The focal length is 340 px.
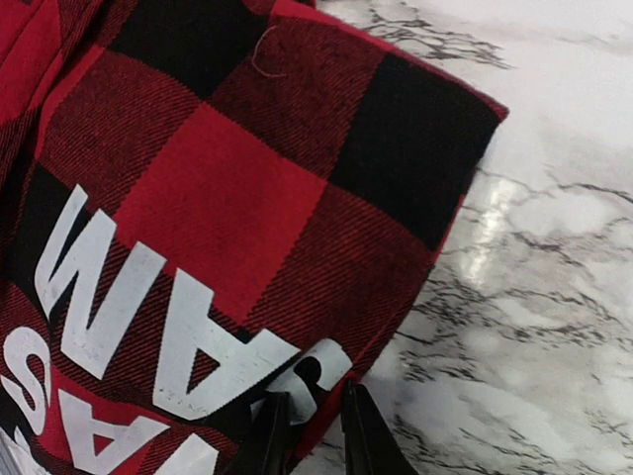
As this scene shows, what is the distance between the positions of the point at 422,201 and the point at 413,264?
0.056 ft

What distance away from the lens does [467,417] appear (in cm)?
8.2

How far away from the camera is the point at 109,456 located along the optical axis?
0.256 ft

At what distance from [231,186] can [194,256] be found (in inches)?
0.78

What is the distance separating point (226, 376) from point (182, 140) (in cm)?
6.2

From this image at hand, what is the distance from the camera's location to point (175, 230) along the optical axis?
0.262 feet

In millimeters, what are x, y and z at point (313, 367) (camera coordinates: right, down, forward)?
(1, 34, 84)

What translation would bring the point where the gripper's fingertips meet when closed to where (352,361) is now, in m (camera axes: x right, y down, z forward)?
(0.011, -0.018, -0.006)

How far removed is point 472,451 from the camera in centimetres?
7.9

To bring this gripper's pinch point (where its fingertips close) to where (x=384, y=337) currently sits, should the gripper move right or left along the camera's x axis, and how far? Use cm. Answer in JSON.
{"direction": "right", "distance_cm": 2.0}

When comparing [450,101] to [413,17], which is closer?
[450,101]

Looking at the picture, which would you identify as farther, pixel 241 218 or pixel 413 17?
pixel 413 17

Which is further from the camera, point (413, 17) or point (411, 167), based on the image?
point (413, 17)

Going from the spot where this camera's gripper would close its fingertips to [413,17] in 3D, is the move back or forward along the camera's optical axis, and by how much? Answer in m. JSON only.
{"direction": "forward", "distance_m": 0.020}

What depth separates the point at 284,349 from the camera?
0.265ft

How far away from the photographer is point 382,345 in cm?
9.3

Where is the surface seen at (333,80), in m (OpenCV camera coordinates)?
(0.007, -0.042, 0.087)

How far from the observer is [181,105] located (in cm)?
8.3

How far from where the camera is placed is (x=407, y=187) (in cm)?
8.4

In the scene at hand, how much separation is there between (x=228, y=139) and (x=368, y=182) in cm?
3.8

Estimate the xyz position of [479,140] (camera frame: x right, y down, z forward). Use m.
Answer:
(0.049, -0.027, 0.088)

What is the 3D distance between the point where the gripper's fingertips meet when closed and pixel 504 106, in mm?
114

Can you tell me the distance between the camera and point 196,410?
80mm

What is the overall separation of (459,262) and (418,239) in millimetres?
18

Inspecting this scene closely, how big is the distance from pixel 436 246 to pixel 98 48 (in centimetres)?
12.2
